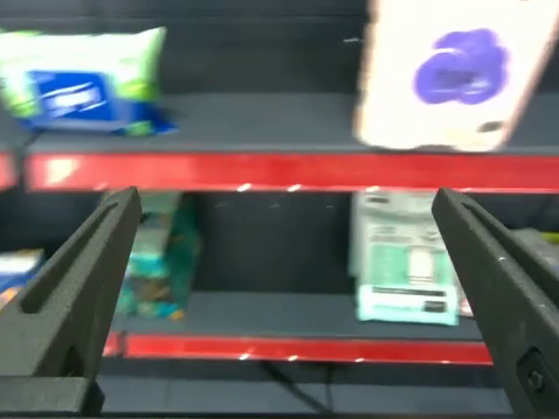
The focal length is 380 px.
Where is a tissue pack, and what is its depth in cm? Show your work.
Location: (75, 79)
Edges: (67, 129), (71, 35)
Apparent size = √((71 − 67)² + (129 − 35)²) = 94 px
Actual size ≈ 9.8 cm
Distance = focal length × actual size / apparent size = 380 × 9.8 / 94 = 39.6 cm
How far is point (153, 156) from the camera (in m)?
0.41
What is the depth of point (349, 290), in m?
0.73
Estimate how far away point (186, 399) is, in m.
0.89
